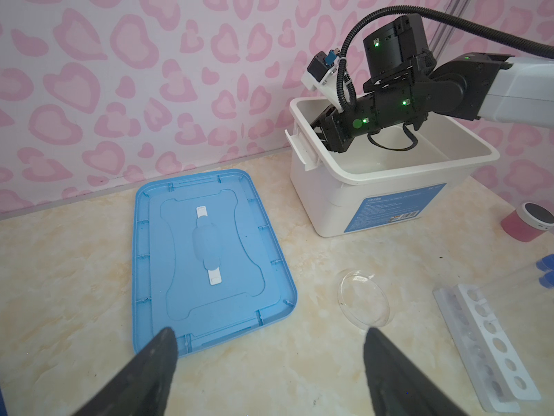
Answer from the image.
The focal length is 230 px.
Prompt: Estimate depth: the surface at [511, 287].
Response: About 0.325 m

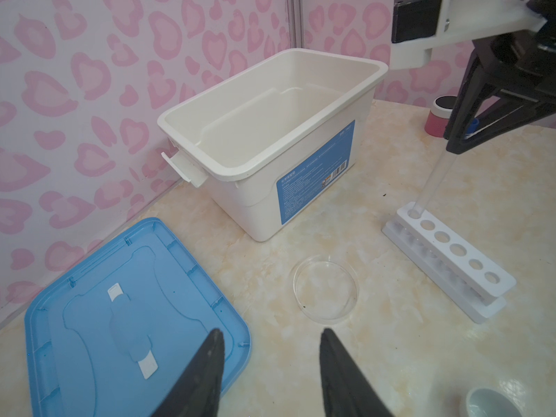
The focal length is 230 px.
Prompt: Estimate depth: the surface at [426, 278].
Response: About 0.331 m

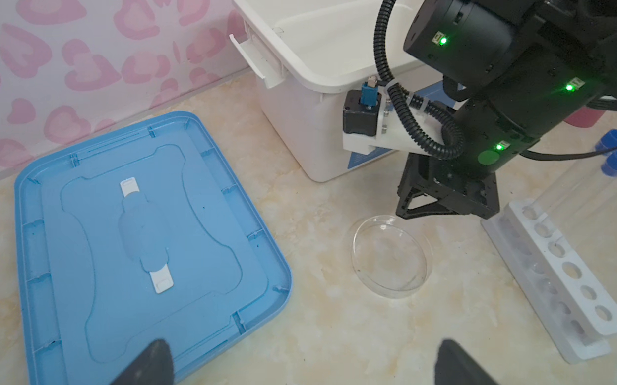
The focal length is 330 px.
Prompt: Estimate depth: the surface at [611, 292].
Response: About 0.391 m

